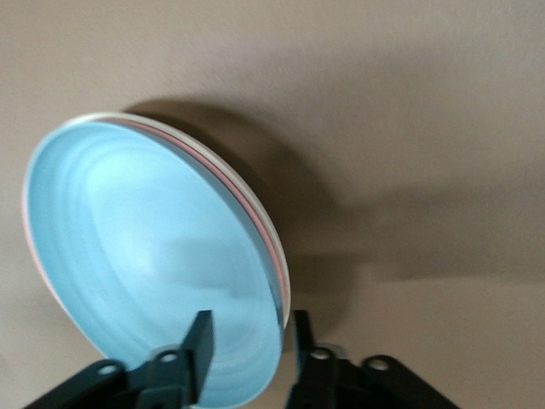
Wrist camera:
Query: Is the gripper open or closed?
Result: The gripper is open.
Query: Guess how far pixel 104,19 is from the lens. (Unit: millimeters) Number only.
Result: 176
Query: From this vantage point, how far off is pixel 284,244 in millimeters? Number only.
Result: 201
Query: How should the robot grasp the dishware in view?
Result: It should grip the rim gently and keep the stacked pieces together so that none slides off.
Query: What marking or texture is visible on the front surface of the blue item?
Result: The blue surface shows faint concentric rings.
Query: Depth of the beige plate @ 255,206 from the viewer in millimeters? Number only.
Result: 156
